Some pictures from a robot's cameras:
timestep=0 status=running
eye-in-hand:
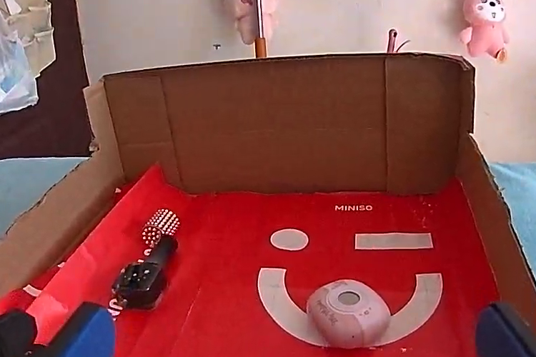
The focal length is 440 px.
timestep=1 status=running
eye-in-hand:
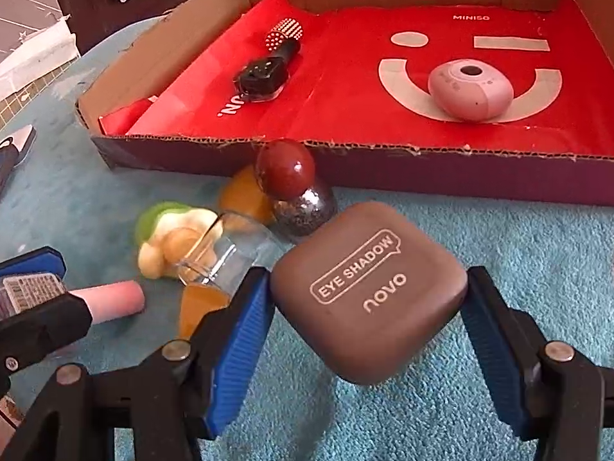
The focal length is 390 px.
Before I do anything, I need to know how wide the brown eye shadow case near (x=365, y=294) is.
4.6 cm.

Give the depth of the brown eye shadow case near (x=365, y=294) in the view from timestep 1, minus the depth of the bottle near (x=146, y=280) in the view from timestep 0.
-19.6 cm.

